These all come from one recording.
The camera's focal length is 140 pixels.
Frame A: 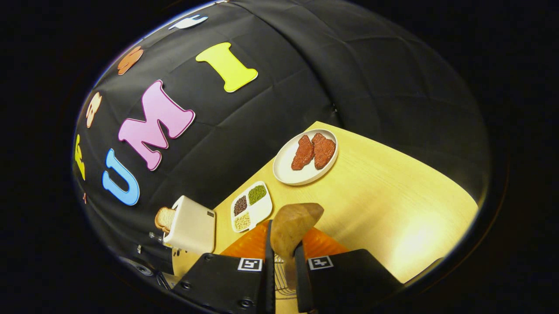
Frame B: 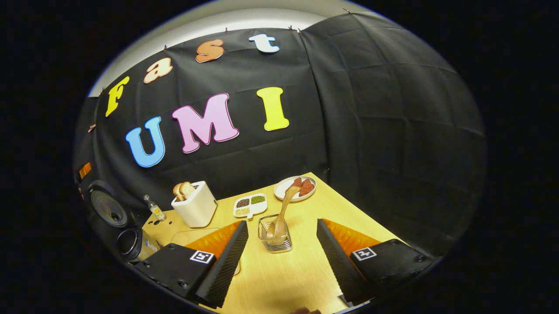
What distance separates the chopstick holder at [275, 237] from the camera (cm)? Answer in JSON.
{"answer_cm": 30.4}
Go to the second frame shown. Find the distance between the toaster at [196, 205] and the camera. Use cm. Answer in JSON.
{"answer_cm": 47.3}
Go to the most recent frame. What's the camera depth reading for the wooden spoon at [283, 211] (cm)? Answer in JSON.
{"answer_cm": 35.5}
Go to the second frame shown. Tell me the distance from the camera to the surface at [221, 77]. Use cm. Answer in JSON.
{"answer_cm": 66.5}
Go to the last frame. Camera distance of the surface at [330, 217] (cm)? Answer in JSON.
{"answer_cm": 42.3}
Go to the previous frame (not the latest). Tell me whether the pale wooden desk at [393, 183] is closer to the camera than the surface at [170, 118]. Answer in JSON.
{"answer": true}
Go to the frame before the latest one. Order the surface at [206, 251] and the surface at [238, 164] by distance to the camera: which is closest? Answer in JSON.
{"answer": "surface at [206, 251]"}
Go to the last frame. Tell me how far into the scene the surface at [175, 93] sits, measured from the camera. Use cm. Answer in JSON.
{"answer_cm": 56.3}
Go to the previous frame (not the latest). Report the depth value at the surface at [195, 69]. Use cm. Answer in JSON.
{"answer_cm": 39.1}
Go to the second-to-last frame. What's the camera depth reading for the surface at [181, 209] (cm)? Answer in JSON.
{"answer_cm": 35.0}
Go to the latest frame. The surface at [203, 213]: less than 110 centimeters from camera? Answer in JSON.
{"answer": true}
